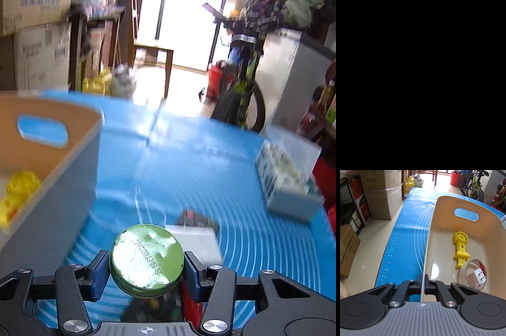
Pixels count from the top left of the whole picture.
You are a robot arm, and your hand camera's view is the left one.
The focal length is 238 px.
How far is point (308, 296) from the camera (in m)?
0.06
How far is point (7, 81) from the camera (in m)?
0.72
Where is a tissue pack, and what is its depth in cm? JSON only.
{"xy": [288, 176], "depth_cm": 30.8}
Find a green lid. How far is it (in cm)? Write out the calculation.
Location: (146, 260)
Edges: (109, 261), (183, 261)
Size in the image = 183 - 109 = 74 px
Physical size ≈ 3.8 cm
Distance = focal length · physical size / size in the image = 238 · 3.8 / 74 = 12.2 cm
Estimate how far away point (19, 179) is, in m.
0.27
